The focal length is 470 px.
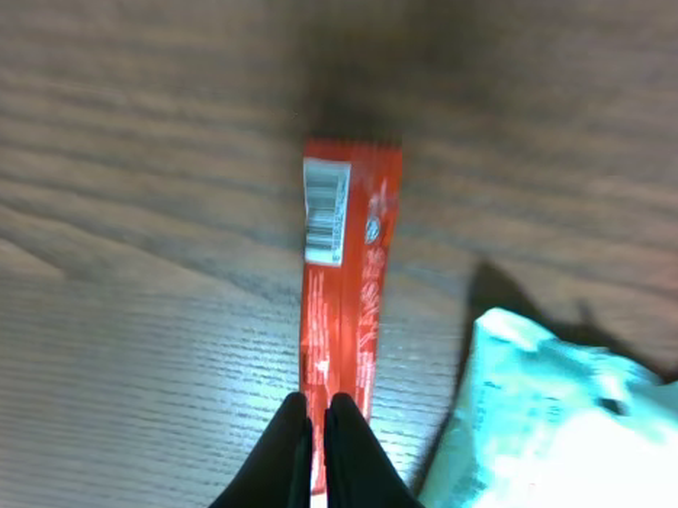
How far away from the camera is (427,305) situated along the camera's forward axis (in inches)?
6.60

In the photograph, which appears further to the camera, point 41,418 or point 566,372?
point 41,418

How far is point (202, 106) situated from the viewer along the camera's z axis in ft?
0.527

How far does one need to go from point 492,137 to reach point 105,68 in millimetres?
135

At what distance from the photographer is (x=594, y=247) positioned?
0.163 meters

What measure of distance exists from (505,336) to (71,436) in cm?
16.7

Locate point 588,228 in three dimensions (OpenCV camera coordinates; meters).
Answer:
(0.083, -0.009, 0.162)

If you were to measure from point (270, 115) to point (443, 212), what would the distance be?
2.66 inches

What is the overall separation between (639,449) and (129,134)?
0.193 m

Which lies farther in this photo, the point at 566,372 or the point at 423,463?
the point at 423,463

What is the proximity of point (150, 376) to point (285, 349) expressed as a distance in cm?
5.3

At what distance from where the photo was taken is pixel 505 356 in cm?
15.0

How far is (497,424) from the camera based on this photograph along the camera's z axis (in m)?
0.147

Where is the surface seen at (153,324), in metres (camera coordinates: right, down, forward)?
(-0.069, 0.026, 0.172)

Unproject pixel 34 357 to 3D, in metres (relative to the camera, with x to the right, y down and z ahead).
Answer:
(-0.118, 0.040, 0.176)

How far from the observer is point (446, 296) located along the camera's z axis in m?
0.167

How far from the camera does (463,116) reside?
0.520 feet

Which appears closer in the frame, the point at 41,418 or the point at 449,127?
the point at 449,127

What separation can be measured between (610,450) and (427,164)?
0.341 ft

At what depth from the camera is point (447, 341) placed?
16.9cm

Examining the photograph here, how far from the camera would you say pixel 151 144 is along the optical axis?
0.163m
